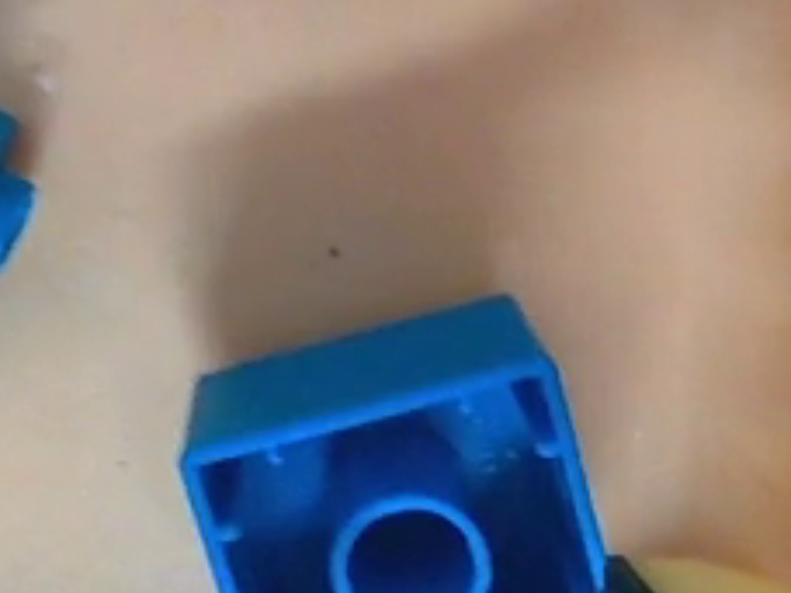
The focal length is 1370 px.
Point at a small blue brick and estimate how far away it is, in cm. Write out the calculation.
Position in the image: (400, 584)
Edges: (219, 589), (589, 496)
Span in the image = √((589 − 219)² + (589 − 496)²) = 382 px
Physical span ≈ 3.1 cm
Distance = focal length × physical span / span in the image = 1370 × 3.1 / 382 = 11.1 cm
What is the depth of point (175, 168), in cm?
13.3
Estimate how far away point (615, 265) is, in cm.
13.2
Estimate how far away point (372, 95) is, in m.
0.131
